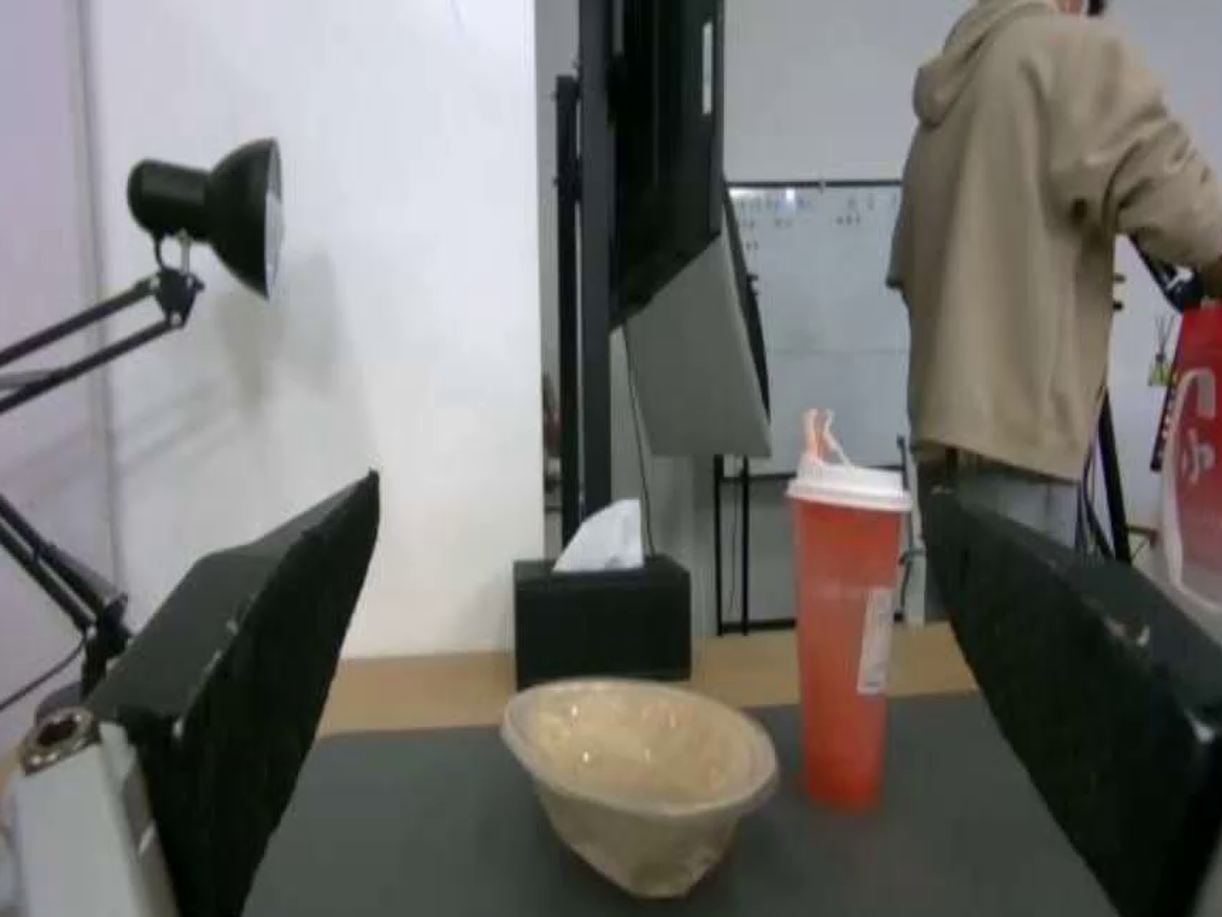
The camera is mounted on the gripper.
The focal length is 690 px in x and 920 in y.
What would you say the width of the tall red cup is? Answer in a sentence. My estimate is 6.9 cm.
